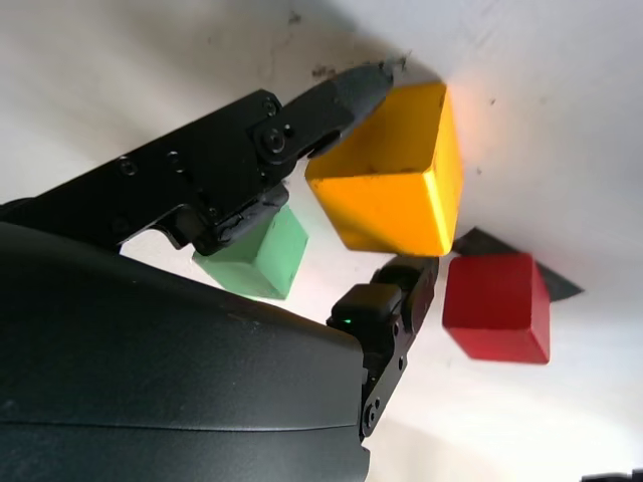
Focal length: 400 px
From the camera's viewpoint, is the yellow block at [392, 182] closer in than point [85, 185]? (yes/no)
no
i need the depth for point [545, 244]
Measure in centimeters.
21
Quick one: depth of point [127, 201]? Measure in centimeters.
7
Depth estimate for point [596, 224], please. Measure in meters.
0.19
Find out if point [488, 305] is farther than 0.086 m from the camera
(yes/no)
yes
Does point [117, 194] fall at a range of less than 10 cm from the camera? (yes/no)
yes
